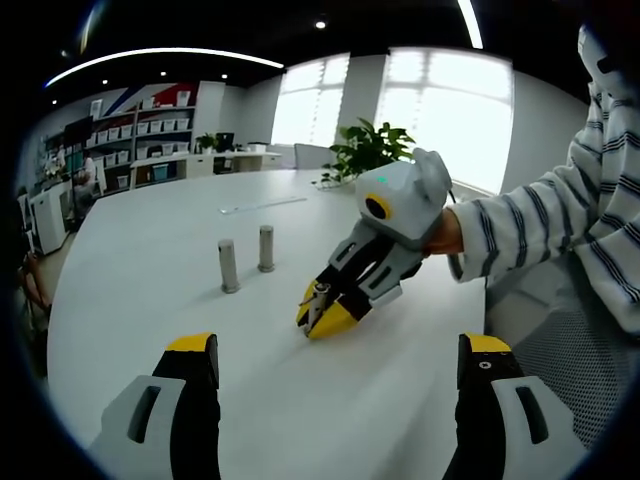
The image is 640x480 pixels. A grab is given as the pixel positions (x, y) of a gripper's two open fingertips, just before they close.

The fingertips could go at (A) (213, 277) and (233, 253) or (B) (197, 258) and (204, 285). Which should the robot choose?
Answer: A

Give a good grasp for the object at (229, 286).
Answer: [[216, 262], [239, 268]]

